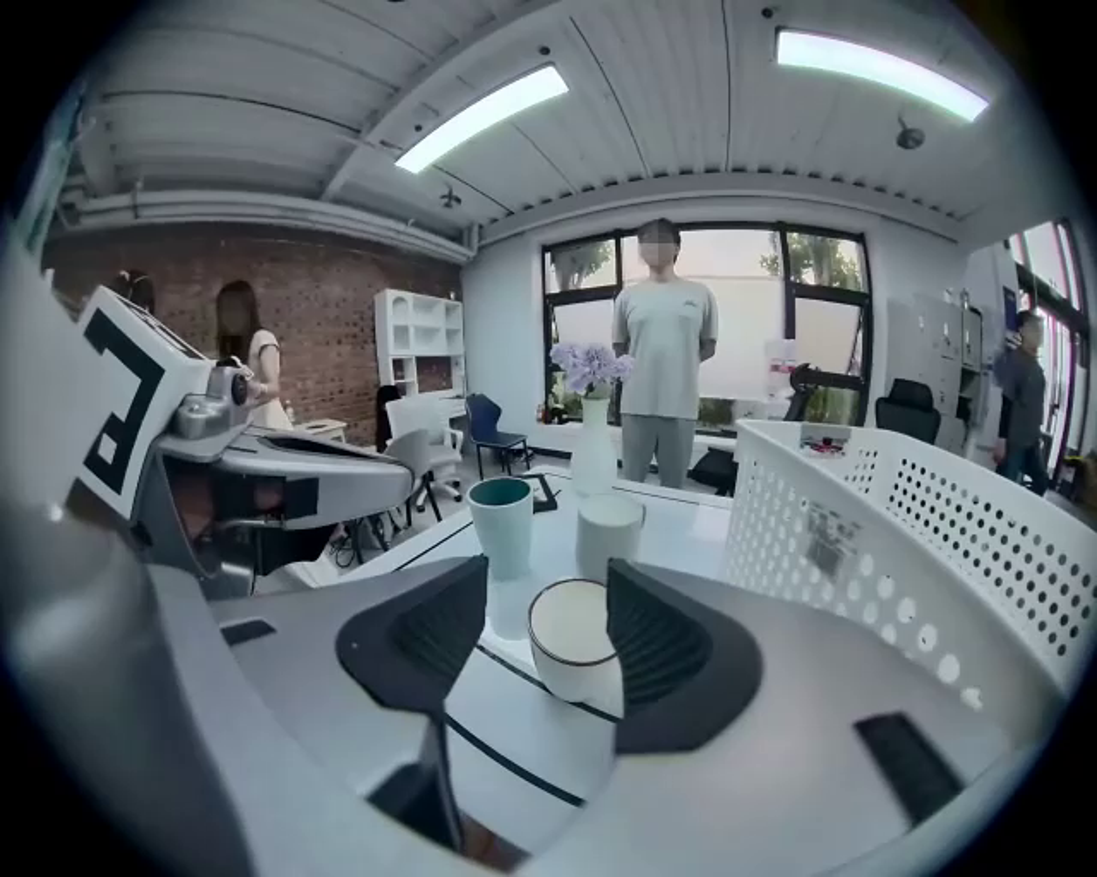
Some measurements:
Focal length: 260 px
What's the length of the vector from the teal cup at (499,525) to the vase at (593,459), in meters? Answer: Around 0.285 m.
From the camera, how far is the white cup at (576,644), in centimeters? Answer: The depth is 14.0 cm.
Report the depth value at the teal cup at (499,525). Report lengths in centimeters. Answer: Its depth is about 28.1 cm.
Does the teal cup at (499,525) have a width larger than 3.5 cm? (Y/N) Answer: Y
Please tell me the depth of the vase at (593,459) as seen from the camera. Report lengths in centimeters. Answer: Roughly 52.0 cm from the viewpoint.
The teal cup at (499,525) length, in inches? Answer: It's 5.3 in long.
